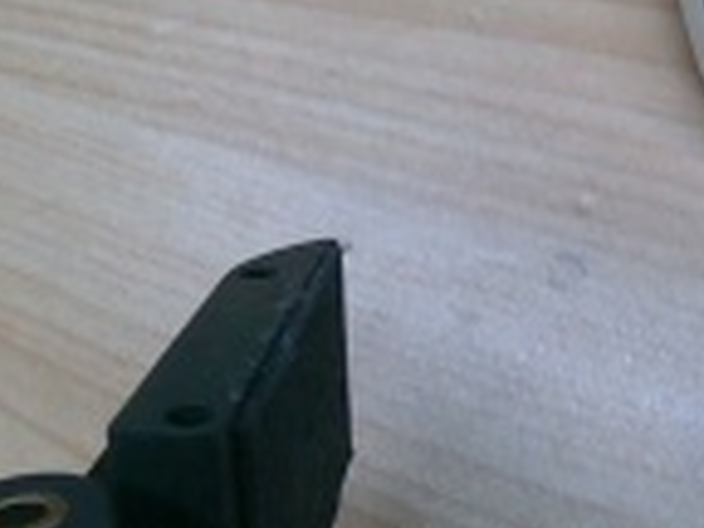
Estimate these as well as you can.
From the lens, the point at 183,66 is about fifteen centimetres away.
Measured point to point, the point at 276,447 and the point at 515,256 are six centimetres apart.
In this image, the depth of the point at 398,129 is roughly fourteen centimetres.
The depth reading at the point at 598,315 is twelve centimetres.
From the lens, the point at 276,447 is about seven centimetres away.
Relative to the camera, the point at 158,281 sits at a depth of thirteen centimetres.
